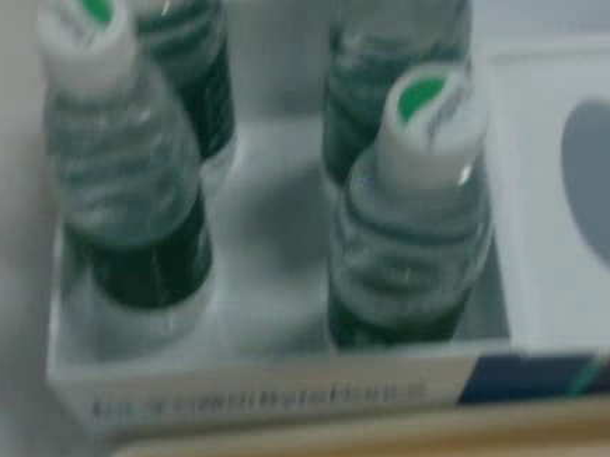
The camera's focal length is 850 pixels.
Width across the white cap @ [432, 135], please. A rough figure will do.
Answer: 3 centimeters
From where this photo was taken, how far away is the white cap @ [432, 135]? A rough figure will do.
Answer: 25 centimeters
